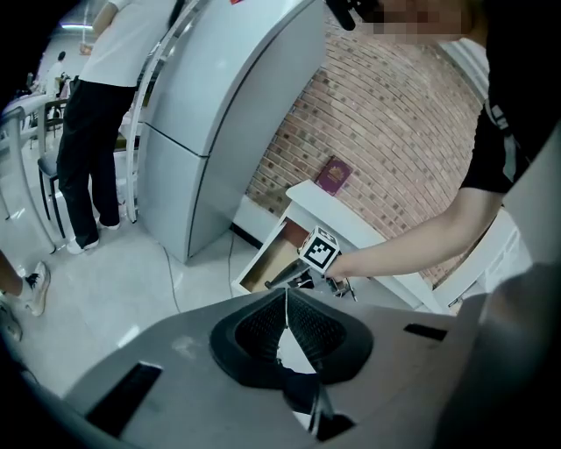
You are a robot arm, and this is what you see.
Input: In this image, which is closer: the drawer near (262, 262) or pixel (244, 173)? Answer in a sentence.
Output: The drawer near (262, 262) and pixel (244, 173) differ in depth, and the closer of them is the drawer near (262, 262).
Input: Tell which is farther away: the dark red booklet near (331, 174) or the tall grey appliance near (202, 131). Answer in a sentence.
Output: Of the dark red booklet near (331, 174) and the tall grey appliance near (202, 131), the more remote from the camera is the dark red booklet.
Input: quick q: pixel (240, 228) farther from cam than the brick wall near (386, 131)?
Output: yes
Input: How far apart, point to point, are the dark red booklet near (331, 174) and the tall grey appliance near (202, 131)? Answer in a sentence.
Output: The vector from the dark red booklet near (331, 174) to the tall grey appliance near (202, 131) has a length of 74.1 centimeters.
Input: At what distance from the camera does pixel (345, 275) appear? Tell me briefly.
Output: Pixel (345, 275) lies at roughly 28.8 centimeters from the camera.
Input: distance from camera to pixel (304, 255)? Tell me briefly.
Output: The depth of pixel (304, 255) is 26.8 centimeters.
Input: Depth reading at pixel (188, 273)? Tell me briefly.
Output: The range from the camera to pixel (188, 273) is 69.9 centimeters.
